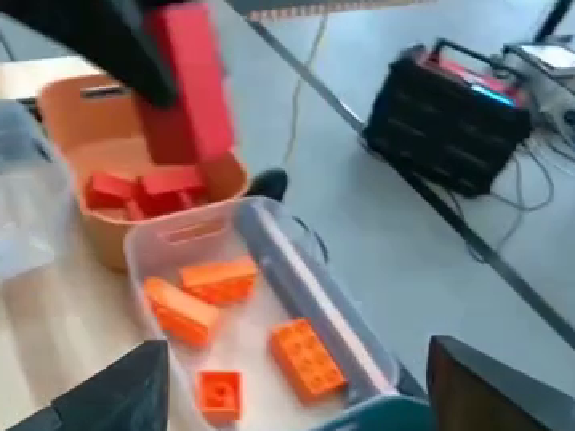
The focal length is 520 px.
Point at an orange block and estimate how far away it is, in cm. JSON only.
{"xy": [309, 369], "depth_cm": 41.1}
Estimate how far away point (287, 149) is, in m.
2.05
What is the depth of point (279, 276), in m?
0.48
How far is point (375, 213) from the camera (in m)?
1.91
